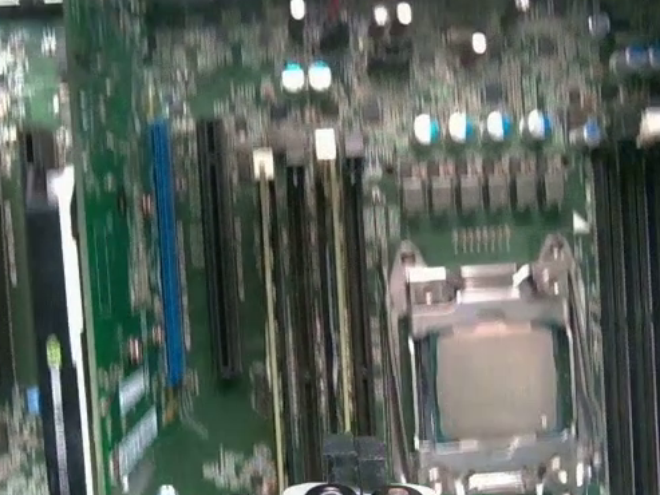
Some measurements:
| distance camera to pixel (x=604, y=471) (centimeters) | 20 |
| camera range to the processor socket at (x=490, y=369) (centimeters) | 19 |
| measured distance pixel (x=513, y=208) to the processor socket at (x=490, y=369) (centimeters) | 6 |
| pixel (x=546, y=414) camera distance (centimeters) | 19 |
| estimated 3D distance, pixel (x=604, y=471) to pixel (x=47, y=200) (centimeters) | 21 |
